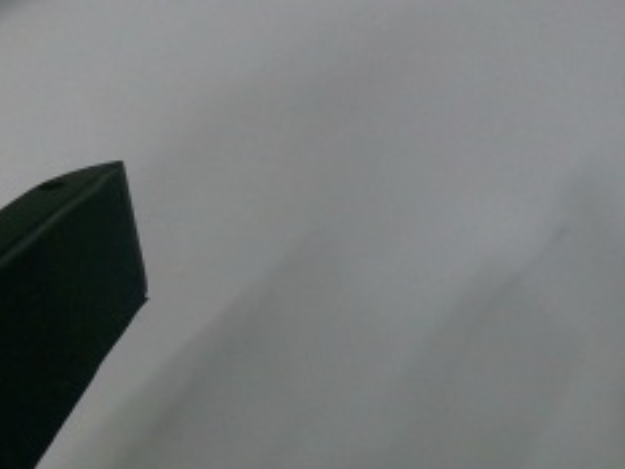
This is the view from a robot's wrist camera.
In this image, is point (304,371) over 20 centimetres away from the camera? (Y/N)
N
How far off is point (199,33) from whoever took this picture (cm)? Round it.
16 centimetres
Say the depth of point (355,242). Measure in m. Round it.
0.13 metres
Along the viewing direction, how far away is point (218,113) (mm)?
147 millimetres
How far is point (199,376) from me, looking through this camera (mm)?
121 millimetres
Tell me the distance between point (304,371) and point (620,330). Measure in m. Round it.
0.06 metres
